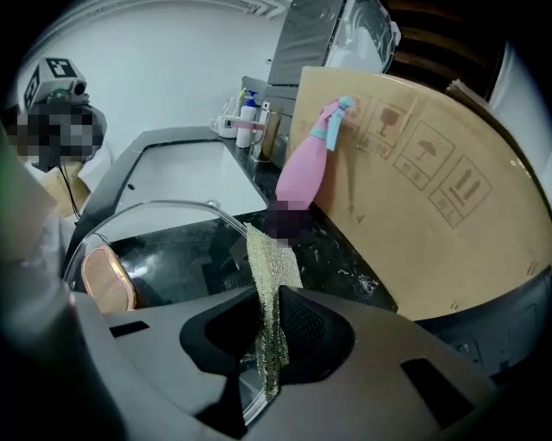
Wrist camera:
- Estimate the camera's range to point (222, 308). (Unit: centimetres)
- 6.3 centimetres
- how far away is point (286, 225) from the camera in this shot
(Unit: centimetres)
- 22.9 centimetres
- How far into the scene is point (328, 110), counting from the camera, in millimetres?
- 154 millimetres
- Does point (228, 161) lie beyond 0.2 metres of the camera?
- yep
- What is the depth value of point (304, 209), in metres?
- 0.270 metres
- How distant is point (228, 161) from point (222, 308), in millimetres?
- 437 millimetres
